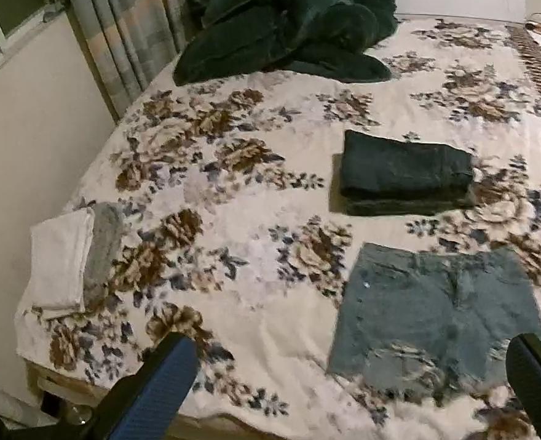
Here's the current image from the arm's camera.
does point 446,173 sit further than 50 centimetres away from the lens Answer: yes
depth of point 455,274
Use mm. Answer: approximately 733 millimetres
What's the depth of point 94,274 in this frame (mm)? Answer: approximately 925 millimetres
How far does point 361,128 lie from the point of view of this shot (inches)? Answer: approximately 43.9 inches
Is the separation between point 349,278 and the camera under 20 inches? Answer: no
